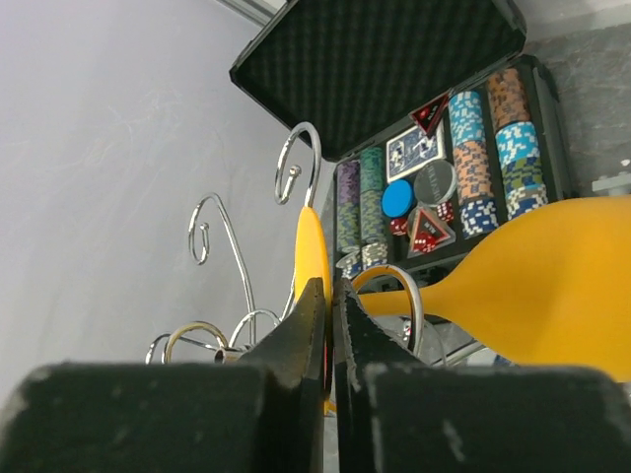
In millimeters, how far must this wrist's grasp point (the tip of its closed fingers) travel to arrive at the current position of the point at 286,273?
690

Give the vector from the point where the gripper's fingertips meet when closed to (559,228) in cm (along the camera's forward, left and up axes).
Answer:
(0.8, -8.7, 2.0)

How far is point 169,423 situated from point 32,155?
26.88 inches

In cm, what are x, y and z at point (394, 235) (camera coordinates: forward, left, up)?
(54.6, -10.3, 0.2)

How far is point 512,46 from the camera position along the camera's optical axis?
453 mm

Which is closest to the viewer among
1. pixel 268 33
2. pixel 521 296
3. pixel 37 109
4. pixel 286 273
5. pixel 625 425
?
pixel 625 425

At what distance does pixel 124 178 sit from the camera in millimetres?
656

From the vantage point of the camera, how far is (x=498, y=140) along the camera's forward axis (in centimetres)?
43.8

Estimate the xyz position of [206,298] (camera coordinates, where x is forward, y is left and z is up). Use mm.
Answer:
(758, 190, -108)

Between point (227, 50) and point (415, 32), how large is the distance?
34.9cm

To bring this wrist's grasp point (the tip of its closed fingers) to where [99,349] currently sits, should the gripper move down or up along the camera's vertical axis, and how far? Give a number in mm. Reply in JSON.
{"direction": "down", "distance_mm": 160}

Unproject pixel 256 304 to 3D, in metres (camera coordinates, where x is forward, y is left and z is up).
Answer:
(0.776, 0.105, -0.122)

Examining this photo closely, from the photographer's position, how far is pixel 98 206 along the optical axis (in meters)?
0.65

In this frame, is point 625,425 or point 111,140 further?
point 111,140

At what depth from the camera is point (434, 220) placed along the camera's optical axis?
493mm

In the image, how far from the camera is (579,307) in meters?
0.15

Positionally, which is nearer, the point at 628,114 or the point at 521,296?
the point at 521,296

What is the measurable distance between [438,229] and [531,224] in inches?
12.84

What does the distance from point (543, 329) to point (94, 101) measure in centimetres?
65.4

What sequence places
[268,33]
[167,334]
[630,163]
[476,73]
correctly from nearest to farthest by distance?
[630,163], [476,73], [268,33], [167,334]

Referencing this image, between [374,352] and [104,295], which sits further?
[104,295]

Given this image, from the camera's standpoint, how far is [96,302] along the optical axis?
665 millimetres

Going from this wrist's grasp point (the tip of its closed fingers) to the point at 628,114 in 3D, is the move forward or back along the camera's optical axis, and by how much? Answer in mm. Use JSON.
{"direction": "forward", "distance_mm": 249}

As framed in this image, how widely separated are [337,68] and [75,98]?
36.8 cm

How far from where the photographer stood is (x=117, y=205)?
0.66 metres

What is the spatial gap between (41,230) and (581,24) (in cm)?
73.5

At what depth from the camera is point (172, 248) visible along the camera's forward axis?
71.2 cm
